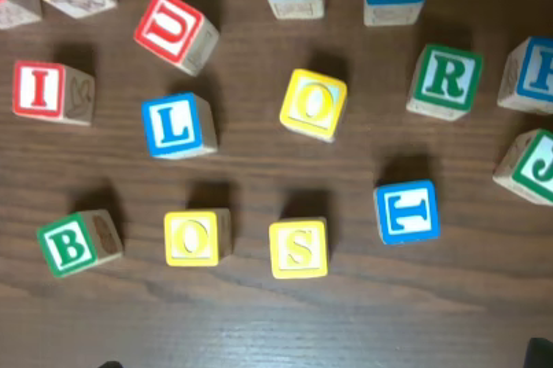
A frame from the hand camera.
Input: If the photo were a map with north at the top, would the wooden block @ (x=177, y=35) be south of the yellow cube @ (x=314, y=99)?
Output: no
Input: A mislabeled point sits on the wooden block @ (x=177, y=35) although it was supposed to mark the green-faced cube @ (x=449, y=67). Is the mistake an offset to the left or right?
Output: left
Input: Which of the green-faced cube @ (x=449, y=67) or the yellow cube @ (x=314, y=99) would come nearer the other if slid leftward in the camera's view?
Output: the green-faced cube
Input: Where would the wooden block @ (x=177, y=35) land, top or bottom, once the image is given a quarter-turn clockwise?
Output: top
